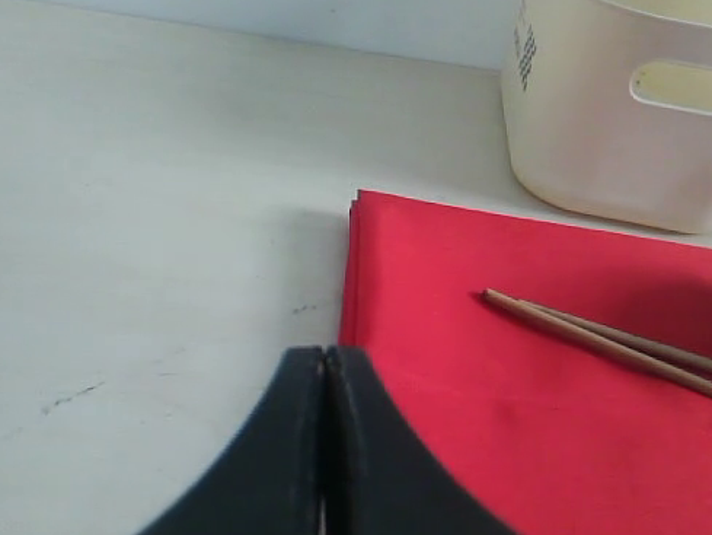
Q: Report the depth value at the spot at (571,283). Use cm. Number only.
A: 42.3
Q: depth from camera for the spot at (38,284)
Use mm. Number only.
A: 371
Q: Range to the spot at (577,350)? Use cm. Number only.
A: 38.7
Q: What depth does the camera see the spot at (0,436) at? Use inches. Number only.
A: 11.9
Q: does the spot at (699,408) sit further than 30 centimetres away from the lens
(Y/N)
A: Y.
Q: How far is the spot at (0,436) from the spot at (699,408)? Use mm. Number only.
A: 325
